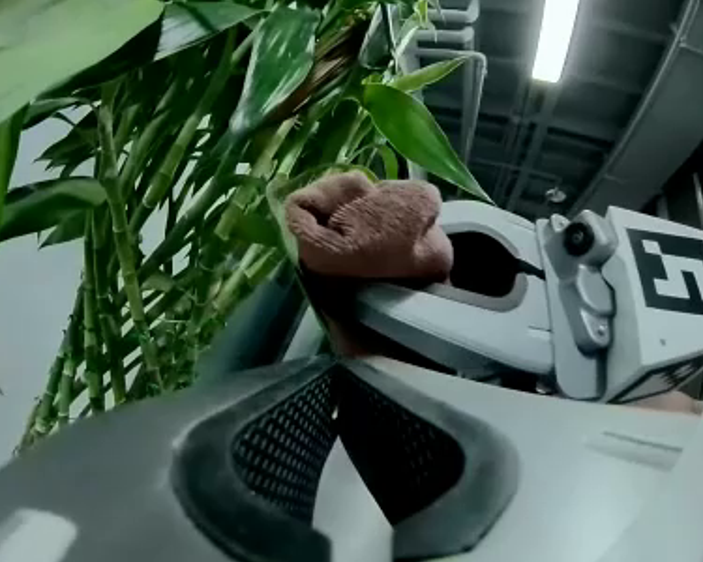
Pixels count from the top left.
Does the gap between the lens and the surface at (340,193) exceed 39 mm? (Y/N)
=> Y
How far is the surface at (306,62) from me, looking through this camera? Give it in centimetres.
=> 16 cm from the camera.
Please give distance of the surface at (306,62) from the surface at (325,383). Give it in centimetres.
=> Approximately 20 cm.
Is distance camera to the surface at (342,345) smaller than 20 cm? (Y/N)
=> Y
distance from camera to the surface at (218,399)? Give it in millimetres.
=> I'd estimate 73 mm.
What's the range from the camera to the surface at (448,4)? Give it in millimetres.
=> Its depth is about 1265 mm.
